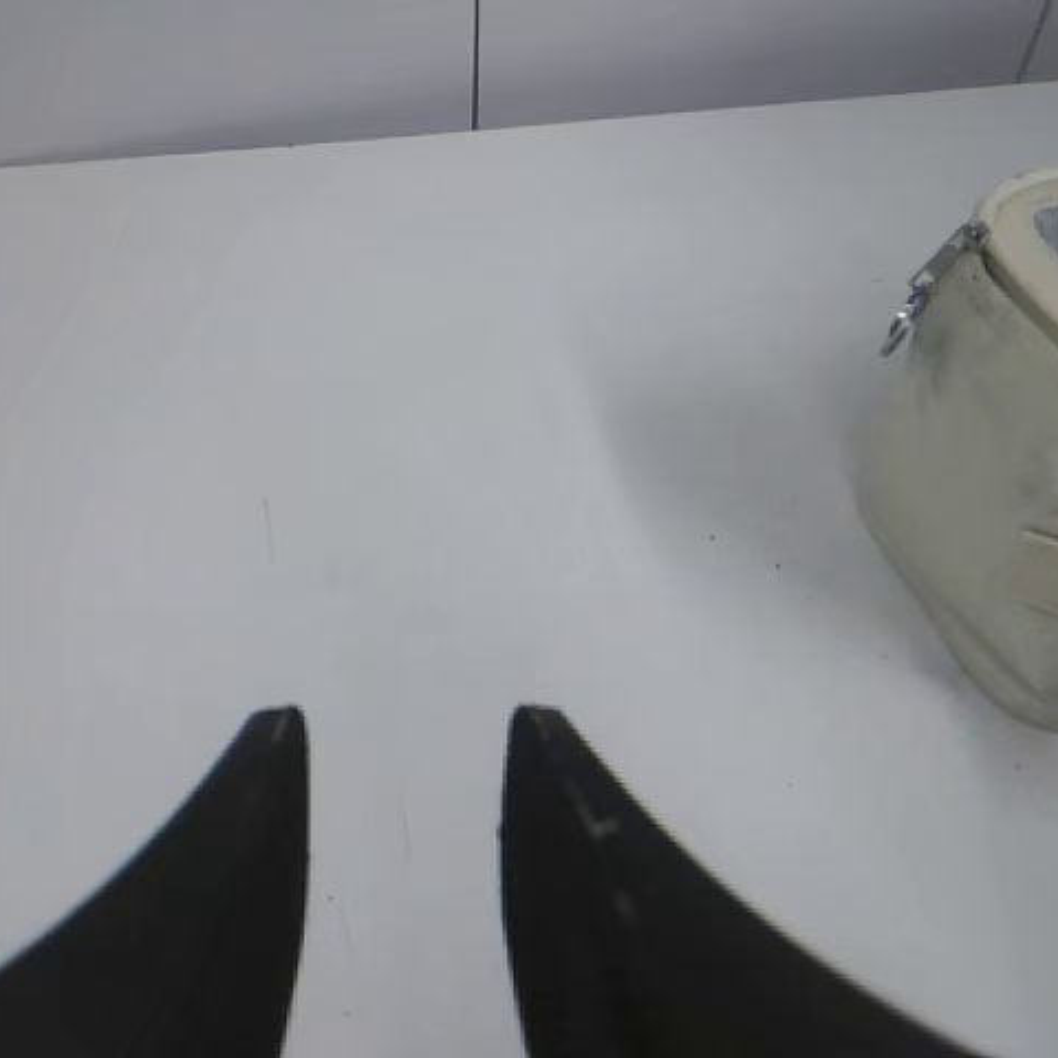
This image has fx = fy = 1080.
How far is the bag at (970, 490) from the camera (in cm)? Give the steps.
Actual size: about 16.3 cm
Edges: (970, 221), (970, 673)
Apparent size = 673 - 221 = 452 px
Distance from the camera = focal length * actual size / apparent size = 1080 * 16.3 / 452 = 38.9 cm
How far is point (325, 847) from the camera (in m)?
0.375
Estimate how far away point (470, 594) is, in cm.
44.6
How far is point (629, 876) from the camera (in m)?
0.083
